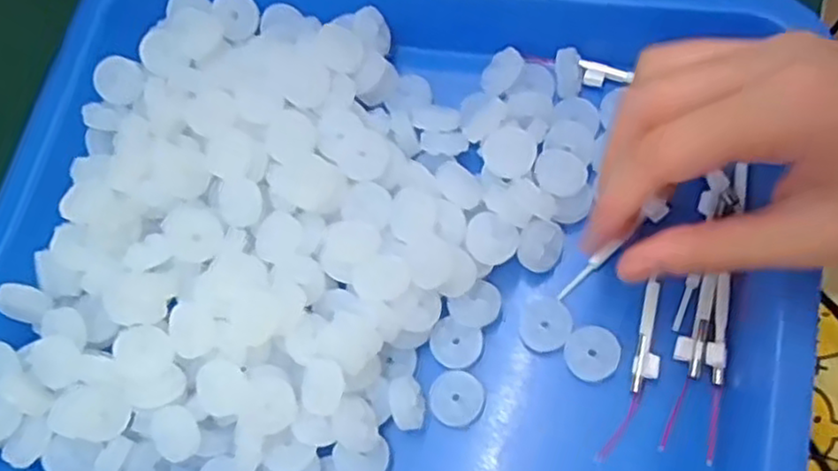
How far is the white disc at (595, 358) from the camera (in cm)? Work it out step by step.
Opposite edges: (592, 325), (592, 383)
Real size ≈ 2.3 cm
Size in the image = 383 - 325 = 58 px
Focal length ≈ 710 px
Distance = focal length × real size / size in the image = 710 × 2.3 / 58 = 28.2 cm
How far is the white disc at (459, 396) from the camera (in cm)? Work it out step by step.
Opposite edges: (456, 370), (456, 429)
Real size ≈ 2.3 cm
Size in the image = 429 - 370 = 59 px
Distance = focal length × real size / size in the image = 710 × 2.3 / 59 = 27.7 cm
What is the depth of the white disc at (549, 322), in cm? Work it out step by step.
Opposite edges: (545, 296), (545, 354)
Real size ≈ 2.3 cm
Size in the image = 354 - 296 = 58 px
Distance = focal length × real size / size in the image = 710 × 2.3 / 58 = 28.2 cm
